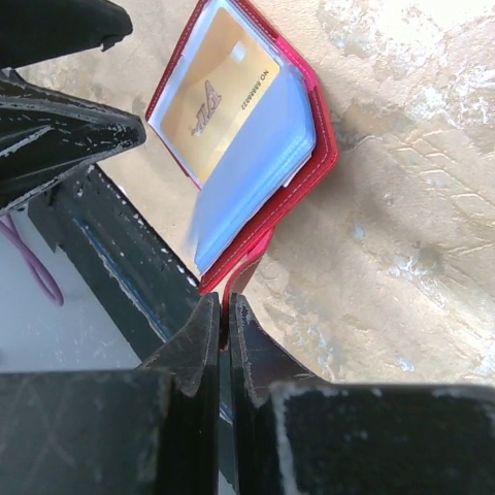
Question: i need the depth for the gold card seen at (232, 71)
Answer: Approximately 22.1 cm

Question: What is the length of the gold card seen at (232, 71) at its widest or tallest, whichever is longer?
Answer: Approximately 8.5 cm

